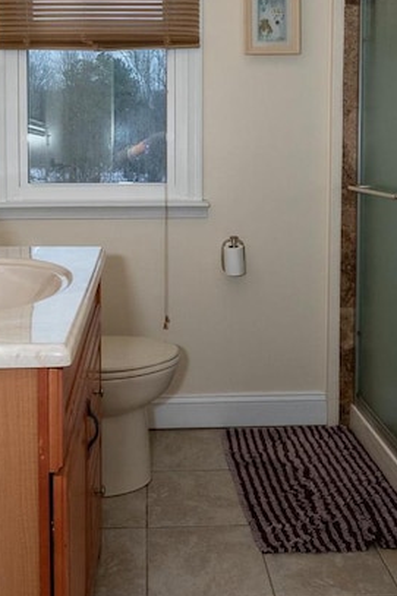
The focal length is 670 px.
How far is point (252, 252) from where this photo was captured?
8.60ft

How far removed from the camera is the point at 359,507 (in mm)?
2199

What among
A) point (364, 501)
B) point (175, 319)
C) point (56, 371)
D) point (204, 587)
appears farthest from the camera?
point (175, 319)

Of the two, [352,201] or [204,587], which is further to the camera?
[352,201]

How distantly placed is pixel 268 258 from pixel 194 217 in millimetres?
333

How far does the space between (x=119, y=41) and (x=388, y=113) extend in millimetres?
998

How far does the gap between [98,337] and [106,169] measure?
1049mm

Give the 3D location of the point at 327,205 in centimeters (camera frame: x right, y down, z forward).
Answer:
(50, -37, 261)

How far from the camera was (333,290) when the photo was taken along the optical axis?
2667 mm

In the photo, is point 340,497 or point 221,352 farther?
point 221,352

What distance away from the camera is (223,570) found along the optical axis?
75.6 inches

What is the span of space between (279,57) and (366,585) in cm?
172

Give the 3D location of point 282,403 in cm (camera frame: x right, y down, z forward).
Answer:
(32, 39, 277)

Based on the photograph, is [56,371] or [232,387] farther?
[232,387]

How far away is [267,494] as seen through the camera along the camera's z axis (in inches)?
89.3

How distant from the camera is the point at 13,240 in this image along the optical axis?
2.55 m

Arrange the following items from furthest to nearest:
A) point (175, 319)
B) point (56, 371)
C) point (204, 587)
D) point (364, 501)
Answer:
point (175, 319)
point (364, 501)
point (204, 587)
point (56, 371)

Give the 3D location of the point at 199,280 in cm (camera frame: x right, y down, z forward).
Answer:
(0, -8, 264)

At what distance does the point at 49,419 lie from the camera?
976 mm

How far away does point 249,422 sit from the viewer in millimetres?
2771

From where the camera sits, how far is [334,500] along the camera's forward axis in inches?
88.0

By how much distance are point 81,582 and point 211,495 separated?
0.95 meters

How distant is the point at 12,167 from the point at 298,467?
58.5 inches
